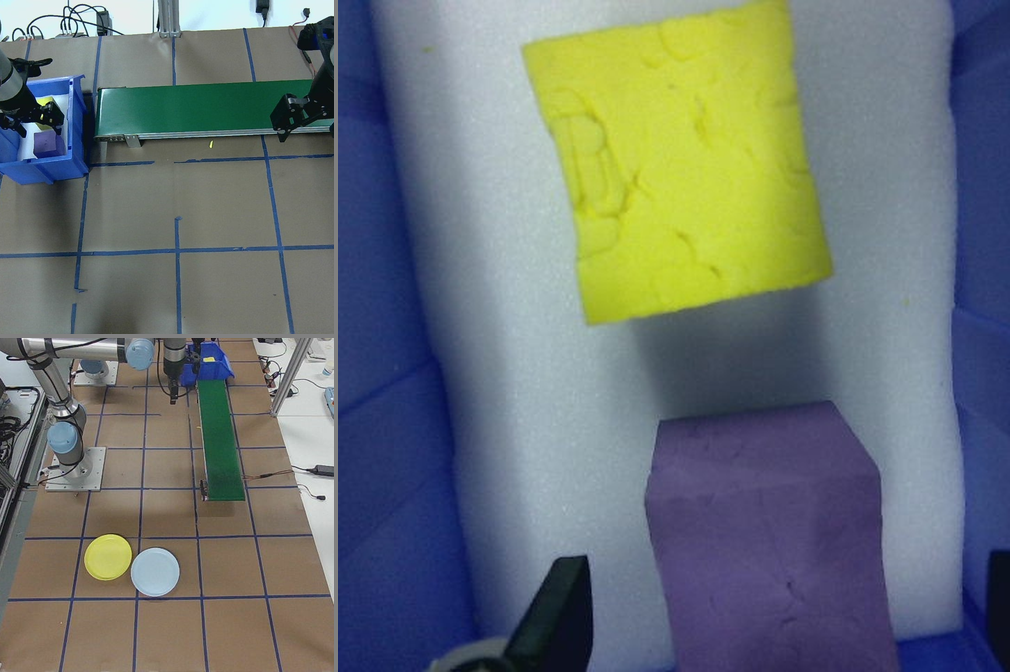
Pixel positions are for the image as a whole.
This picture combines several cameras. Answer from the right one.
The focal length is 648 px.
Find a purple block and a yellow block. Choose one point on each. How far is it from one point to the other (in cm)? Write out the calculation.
Purple block: pixel (765, 538), depth ~ 16.1 cm
Yellow block: pixel (690, 174), depth ~ 14.3 cm
Gap across the image ~ 8.8 cm
Depth gap = 16.1 - 14.3 = 1.8 cm
Straight-line distance = sqrt(gap across the image**2 + depth gap**2) = sqrt(8.8**2 + 1.8**2) = 9.0 cm
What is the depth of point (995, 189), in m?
0.181
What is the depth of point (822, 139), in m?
0.199
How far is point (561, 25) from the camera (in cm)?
18.9
